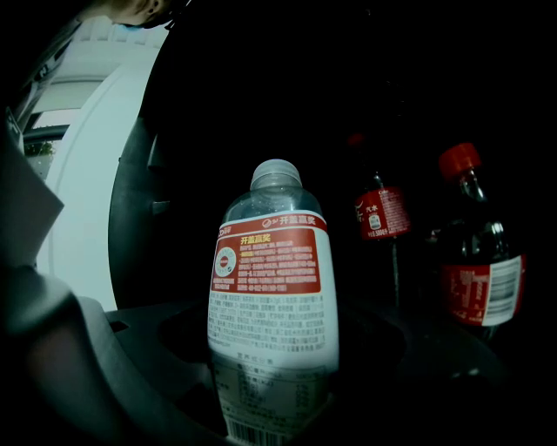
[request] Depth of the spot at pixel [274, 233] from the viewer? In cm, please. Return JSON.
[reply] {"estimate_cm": 6.9}
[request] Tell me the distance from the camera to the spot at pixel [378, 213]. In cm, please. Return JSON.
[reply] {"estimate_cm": 10.5}
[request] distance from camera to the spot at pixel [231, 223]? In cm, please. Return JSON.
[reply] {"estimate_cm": 8.2}
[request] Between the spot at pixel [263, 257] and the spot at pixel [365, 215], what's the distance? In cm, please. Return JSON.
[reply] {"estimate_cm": 10.9}
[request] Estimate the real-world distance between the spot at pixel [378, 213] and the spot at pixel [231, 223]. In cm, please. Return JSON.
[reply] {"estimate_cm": 12.5}
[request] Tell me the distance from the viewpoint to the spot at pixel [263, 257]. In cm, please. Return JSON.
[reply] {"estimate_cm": 6.6}
